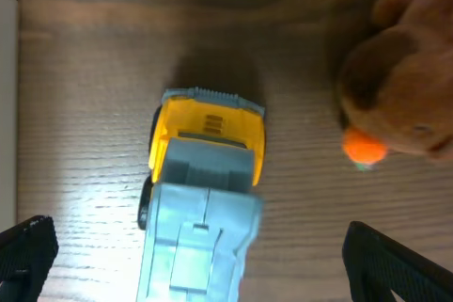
### How far left or right of the fingertips is the plush? Tell me briefly.
I'd say 9.6 cm right.

### For alignment with the orange tuft, would you move the gripper left or right? Tell me briefly.
Right, as far as I can tell.

### Estimate the distance from the camera to the orange tuft. Tell me briefly.
It's roughly 16.3 cm from the lens.

### Say the depth of the plush. Tell me briefly.
It's roughly 13.0 cm from the lens.

### What is the vertical displacement of the plush from the gripper axis in the end effector's frame? Tell me briefly.
Should be 3.5 cm up.

